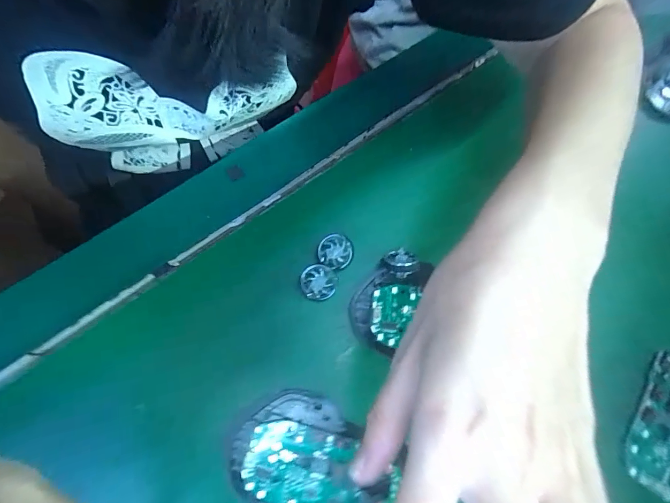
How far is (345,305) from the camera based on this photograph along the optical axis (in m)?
0.26

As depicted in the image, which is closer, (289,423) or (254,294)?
(289,423)

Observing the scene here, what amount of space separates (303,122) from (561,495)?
0.951 feet

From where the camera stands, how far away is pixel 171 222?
0.29 meters

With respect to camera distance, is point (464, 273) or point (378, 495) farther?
point (378, 495)

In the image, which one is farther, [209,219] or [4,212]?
[4,212]

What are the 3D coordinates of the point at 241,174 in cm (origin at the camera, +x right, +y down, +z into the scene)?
(-7.7, -6.3, 28.9)

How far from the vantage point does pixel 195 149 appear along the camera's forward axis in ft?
1.10

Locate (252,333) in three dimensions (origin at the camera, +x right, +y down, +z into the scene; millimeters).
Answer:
(-63, 63, 271)

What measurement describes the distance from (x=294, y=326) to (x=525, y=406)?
181 millimetres

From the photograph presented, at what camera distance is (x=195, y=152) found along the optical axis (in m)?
0.34

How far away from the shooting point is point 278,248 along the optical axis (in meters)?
0.28

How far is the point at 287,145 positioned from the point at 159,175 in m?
0.15

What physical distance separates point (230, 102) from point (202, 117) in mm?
23

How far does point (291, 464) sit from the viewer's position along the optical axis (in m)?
0.22

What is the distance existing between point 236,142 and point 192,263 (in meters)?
0.13

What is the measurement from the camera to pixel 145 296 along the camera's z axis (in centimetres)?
26.1

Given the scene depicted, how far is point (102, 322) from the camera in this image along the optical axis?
253 mm

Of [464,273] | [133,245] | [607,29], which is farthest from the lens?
[133,245]

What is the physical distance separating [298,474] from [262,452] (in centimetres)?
2.6

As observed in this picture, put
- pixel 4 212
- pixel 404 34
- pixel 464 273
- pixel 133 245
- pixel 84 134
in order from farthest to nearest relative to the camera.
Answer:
pixel 4 212, pixel 404 34, pixel 133 245, pixel 84 134, pixel 464 273

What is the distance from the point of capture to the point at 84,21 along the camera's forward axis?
0.584ft

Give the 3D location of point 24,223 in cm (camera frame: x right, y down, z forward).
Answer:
(-55.7, -4.9, 63.5)
